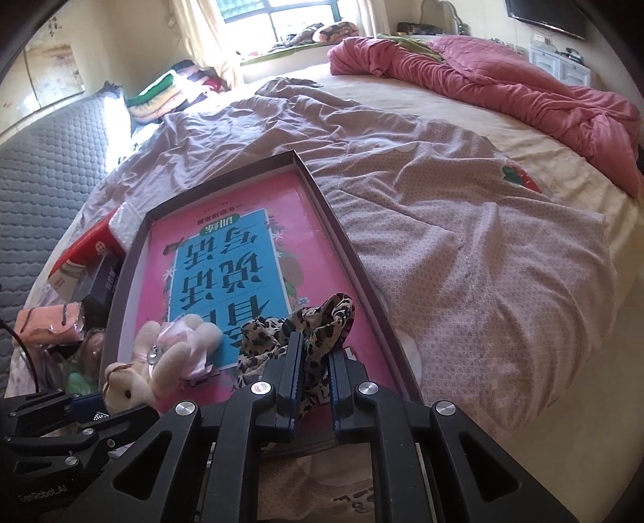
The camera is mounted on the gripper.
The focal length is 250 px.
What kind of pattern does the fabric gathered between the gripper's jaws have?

It has a leopard-style pattern of dark spots on a light background.

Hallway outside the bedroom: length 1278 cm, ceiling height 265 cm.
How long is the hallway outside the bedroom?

1278 cm

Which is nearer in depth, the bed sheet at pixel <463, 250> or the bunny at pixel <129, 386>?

bunny

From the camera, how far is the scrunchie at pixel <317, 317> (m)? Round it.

0.13

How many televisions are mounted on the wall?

One

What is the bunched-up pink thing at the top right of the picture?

A pink blanket or quilt

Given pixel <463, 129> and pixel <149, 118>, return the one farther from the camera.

pixel <149, 118>

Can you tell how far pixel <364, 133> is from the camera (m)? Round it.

0.36

